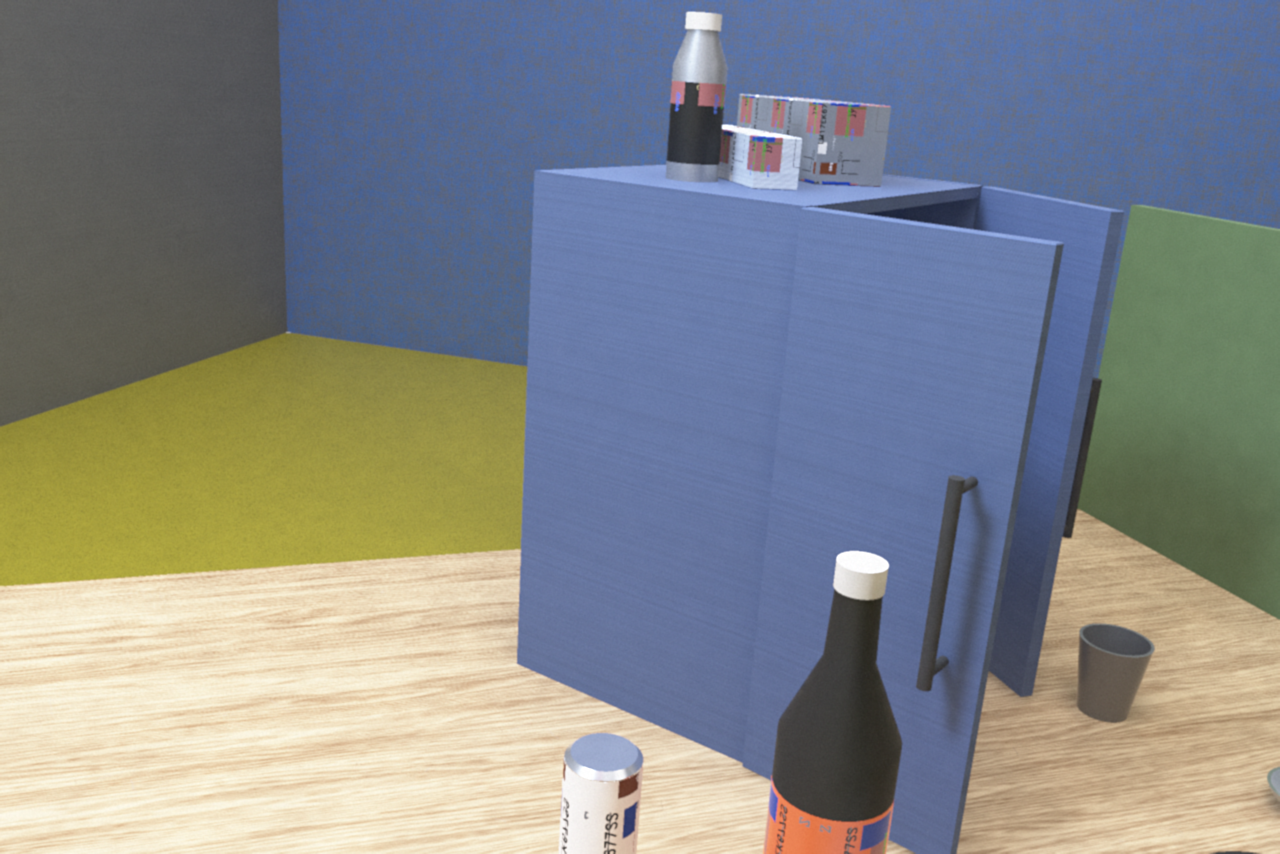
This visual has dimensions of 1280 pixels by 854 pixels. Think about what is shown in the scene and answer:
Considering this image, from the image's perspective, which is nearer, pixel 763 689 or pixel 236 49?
pixel 763 689

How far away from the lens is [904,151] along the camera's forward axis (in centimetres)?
397.0

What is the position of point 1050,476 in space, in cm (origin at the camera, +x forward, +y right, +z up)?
(106.2, 38.6, -4.7)

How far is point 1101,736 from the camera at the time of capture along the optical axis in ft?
3.482

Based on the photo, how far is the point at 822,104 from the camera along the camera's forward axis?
101.1 cm

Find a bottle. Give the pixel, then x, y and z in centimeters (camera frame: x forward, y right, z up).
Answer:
(839,733), at (66.2, 11.7, -18.0)

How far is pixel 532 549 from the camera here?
3.524 ft

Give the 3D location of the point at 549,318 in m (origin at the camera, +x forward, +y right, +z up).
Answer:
(1.002, -0.080, 0.096)

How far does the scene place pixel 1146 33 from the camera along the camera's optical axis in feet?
11.996

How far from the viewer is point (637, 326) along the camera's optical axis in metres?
0.949

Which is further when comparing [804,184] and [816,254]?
[804,184]

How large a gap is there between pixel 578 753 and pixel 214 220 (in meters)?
4.050

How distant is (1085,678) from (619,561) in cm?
46.9

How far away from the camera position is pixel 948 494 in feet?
2.499

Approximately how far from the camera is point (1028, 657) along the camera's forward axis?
1.103 meters

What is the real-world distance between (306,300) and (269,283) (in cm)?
17.4

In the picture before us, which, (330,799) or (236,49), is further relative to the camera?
(236,49)

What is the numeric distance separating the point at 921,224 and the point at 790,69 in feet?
11.289
